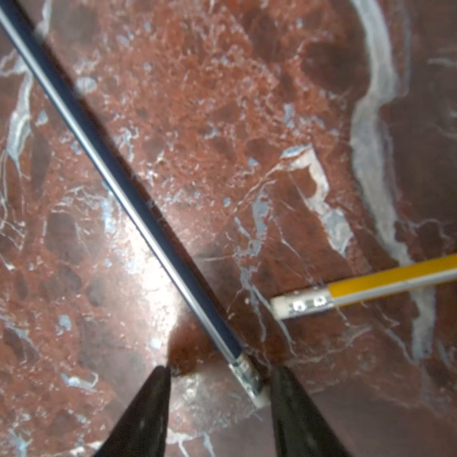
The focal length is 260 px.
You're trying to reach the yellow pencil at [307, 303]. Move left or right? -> I'd say right.
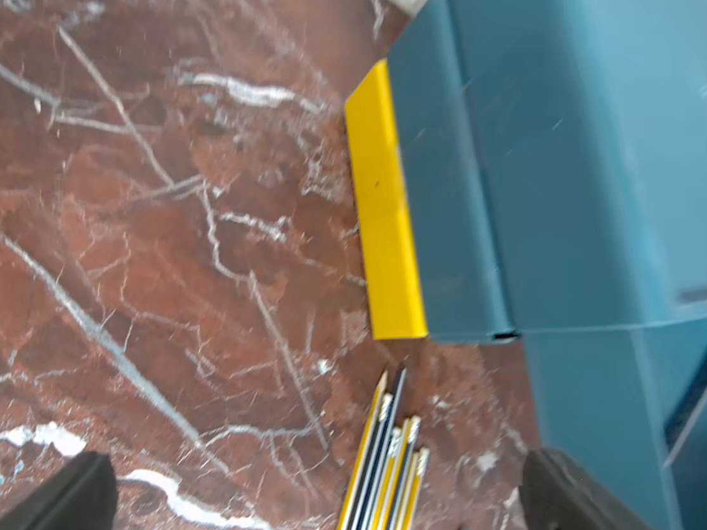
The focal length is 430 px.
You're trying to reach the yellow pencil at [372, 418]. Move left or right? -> I'd say right.
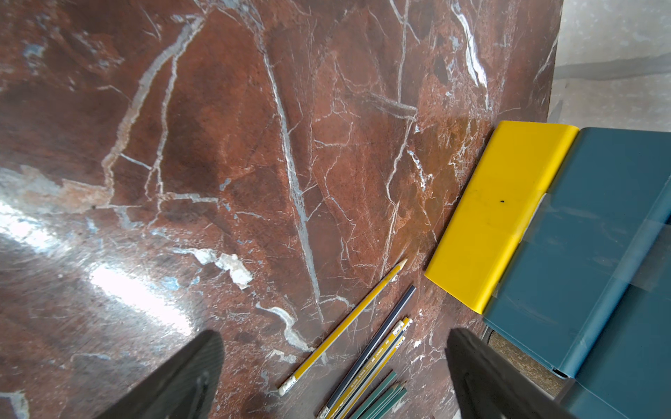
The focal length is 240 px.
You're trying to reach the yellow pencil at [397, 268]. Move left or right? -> I'd say right.
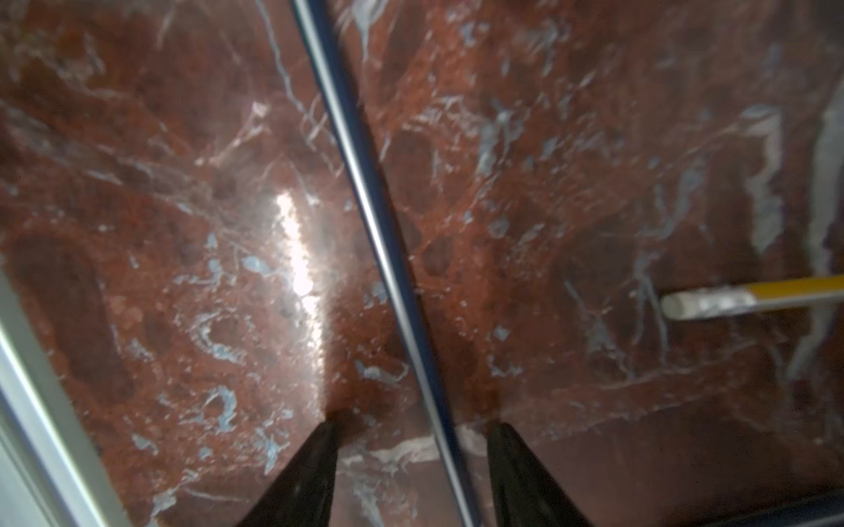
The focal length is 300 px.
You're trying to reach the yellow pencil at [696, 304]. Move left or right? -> I'd say right.
